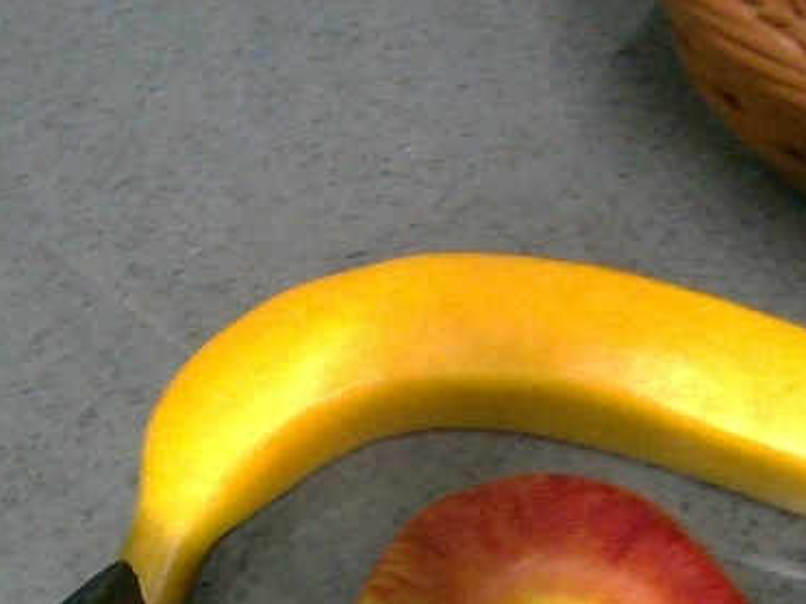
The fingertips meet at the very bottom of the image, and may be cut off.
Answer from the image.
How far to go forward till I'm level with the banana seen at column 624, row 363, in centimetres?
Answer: 8.2 centimetres
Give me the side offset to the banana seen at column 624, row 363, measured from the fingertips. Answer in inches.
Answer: right 1.4 inches
